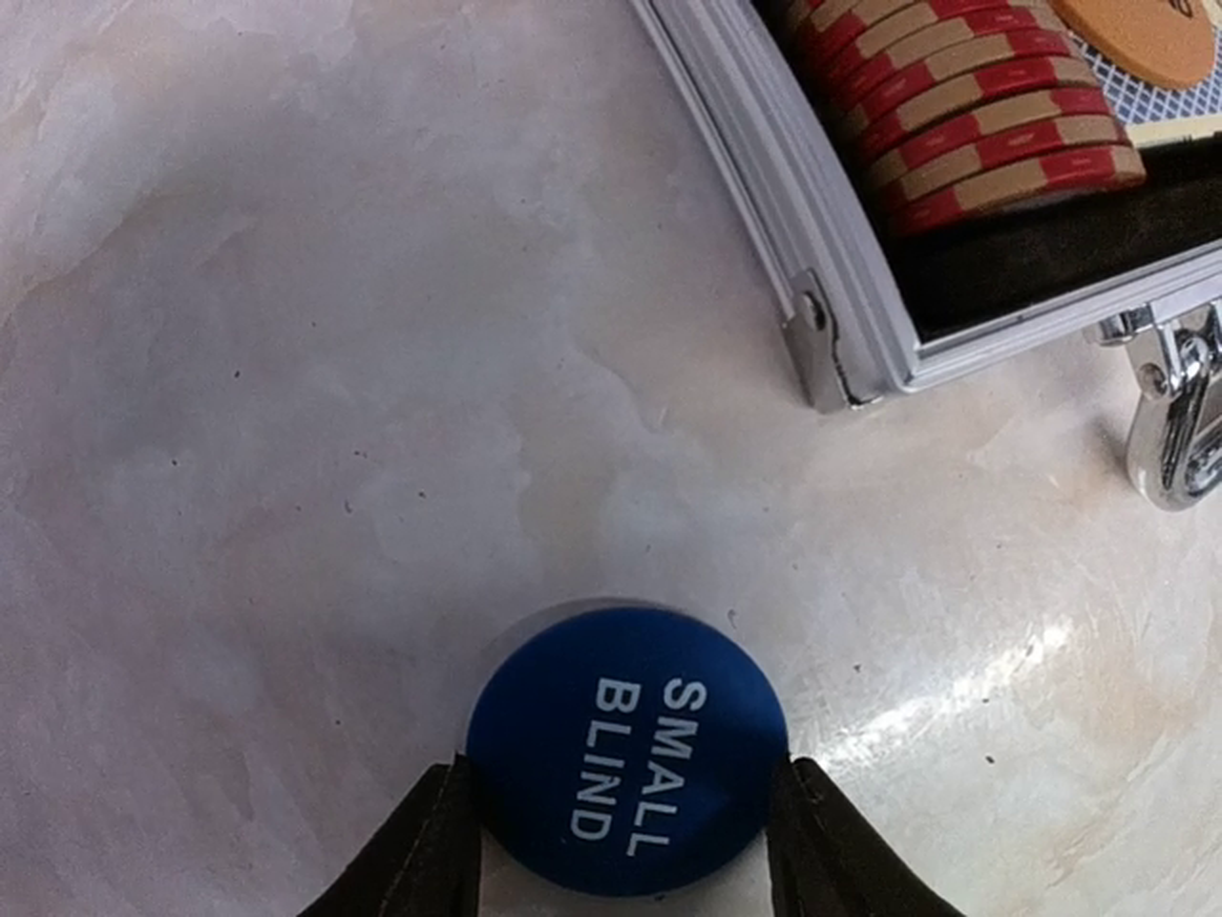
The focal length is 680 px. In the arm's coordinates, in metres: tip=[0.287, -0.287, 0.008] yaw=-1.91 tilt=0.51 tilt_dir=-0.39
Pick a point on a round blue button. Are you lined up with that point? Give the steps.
Round blue button: at (625, 740)
Going straight down, the gripper lands at: (621, 793)
Error right in the picture ~ 0.001 m
Error up in the picture ~ 0.009 m
Picture right, in the arm's axes = (cos(yaw), sin(yaw)) = (cos(-1.91), sin(-1.91)) = (-0.333, -0.943)
Picture up, in the arm's axes = (-sin(yaw), cos(yaw)) = (0.943, -0.333)
Move = error right * picture right + error up * picture up = 0.001 * (-0.333, -0.943) + 0.009 * (0.943, -0.333) = (0.008, -0.004) m
New position = tip + move = (0.287, -0.287) + (0.008, -0.004) = (0.295, -0.291) m
Distance to move = sqrt(0.008**2 + (-0.004)**2) = 0.009 m
Lined up (within 0.02 m)? 0.009 < 0.02, so yes
